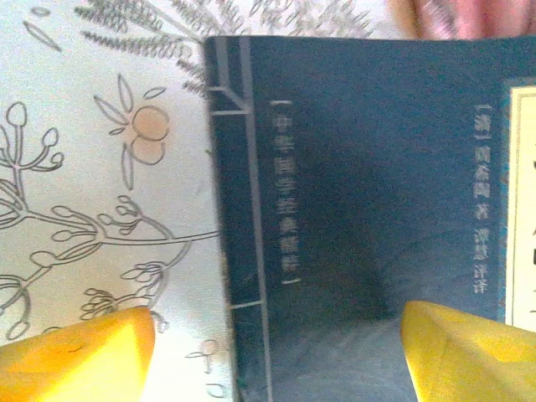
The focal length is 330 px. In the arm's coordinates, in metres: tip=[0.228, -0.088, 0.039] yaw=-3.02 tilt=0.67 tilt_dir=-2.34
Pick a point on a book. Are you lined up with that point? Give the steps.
Book: at (373, 192)
Going straight down, the gripper lands at: (267, 314)
Gap right in the image: about 0.028 m
Gap up in the image: about 0.037 m
Image right, in the arm's axes = (cos(yaw), sin(yaw)) = (cos(-3.02), sin(-3.02)) = (-0.993, -0.121)
Image up, in the arm's axes = (-sin(yaw), cos(yaw)) = (0.121, -0.993)
Move = gap right * image right + gap up * image up = 0.028 * (-0.993, -0.121) + 0.037 * (0.121, -0.993) = (-0.023, -0.040) m
Goal = tip + move = (0.228, -0.088) + (-0.023, -0.040) = (0.205, -0.128) m
Distance to move = sqrt((-0.023)^2 + (-0.040)^2) = 0.046 m
Lined up (within 0.02 m)? 0.046 >= 0.02, so no
